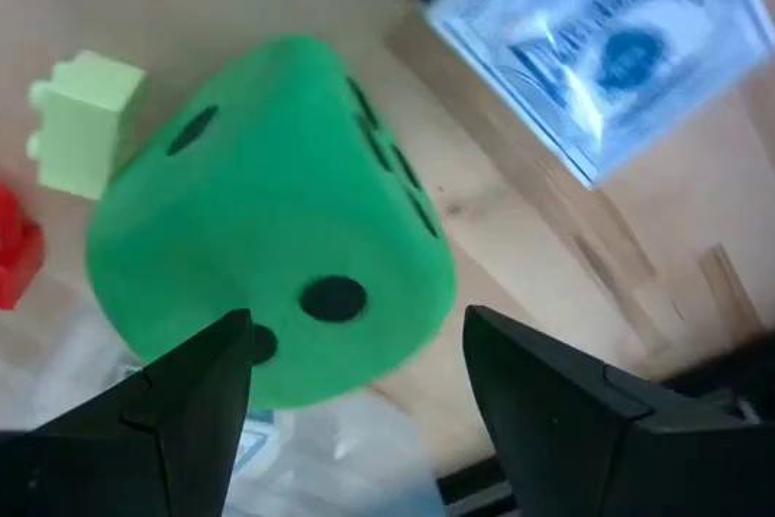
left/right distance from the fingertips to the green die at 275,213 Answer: 2.0 centimetres to the left.
